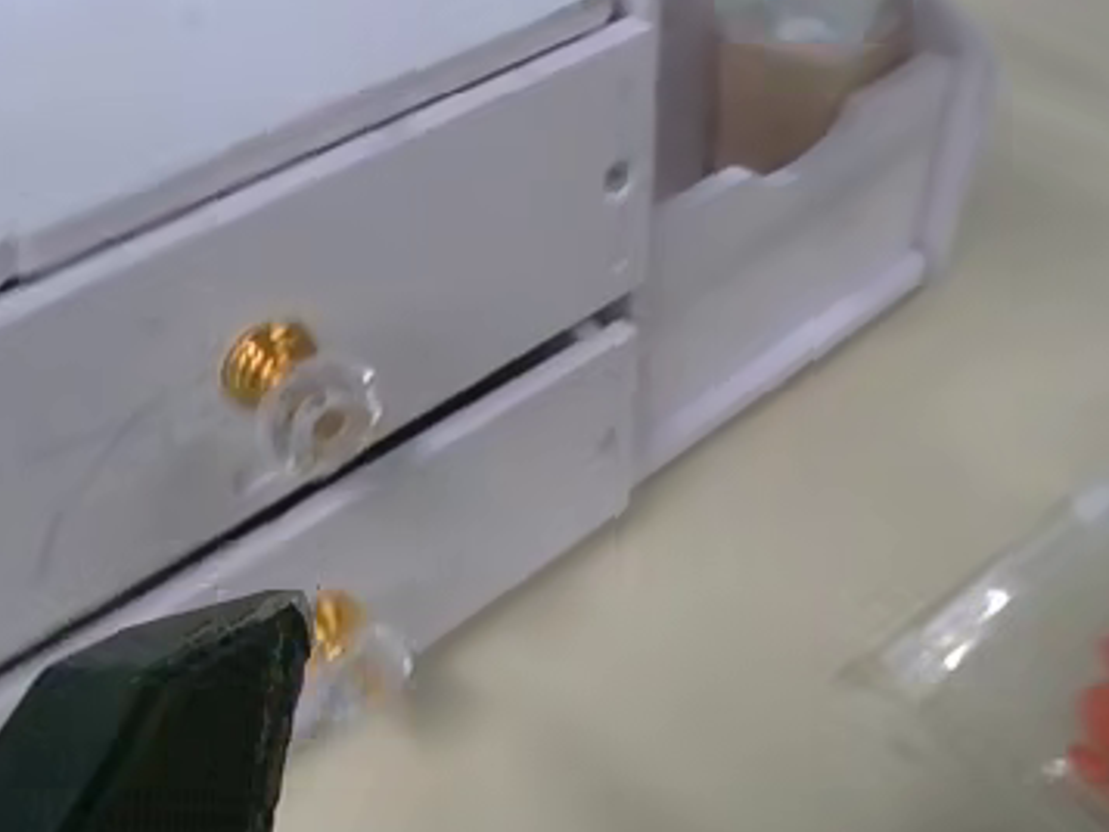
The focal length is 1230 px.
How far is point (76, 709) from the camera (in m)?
0.071
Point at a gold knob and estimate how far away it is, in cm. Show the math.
Location: (265, 352)
Edge pixels: (225, 392), (301, 323)
Size in pixels = √((301 - 225)² + (392 - 323)²) = 103 px
Real size ≈ 1.5 cm
Distance from the camera = focal length × real size / size in pixels = 1230 × 1.5 / 103 = 17.9 cm
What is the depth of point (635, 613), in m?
0.261
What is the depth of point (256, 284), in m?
0.168
